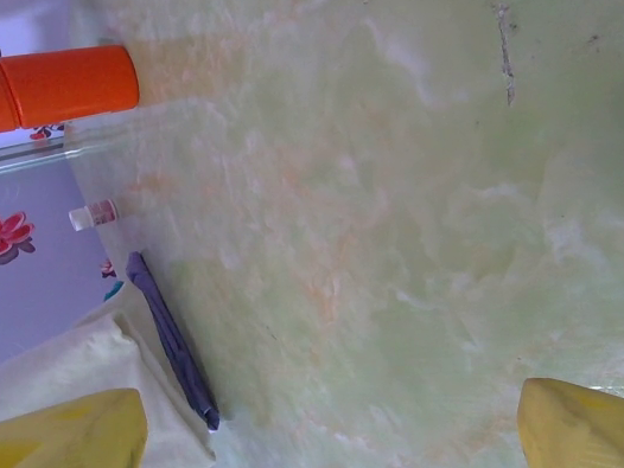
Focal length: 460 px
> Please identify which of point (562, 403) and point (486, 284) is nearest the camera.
Point (562, 403)
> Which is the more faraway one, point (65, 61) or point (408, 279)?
Point (65, 61)
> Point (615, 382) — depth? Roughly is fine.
About 14cm
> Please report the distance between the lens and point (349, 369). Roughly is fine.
About 26cm
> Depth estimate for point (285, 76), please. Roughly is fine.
About 21cm
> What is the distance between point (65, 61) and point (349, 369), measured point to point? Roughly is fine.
About 30cm
